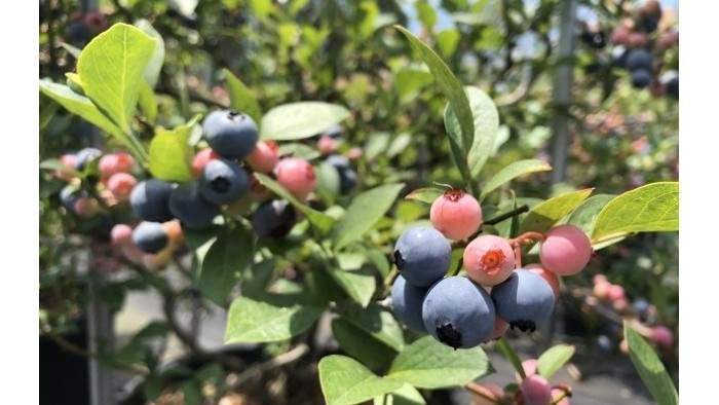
the cluster of blueberries near column 204, row 190 size along longest axis - 8cm
dist the shaded leaf near column 439, row 365 to the oval green leaf near column 116, row 70 - 11cm
the ripe blue blueberry near column 458, row 313 vs the small twig near column 270, row 365 closest - the ripe blue blueberry
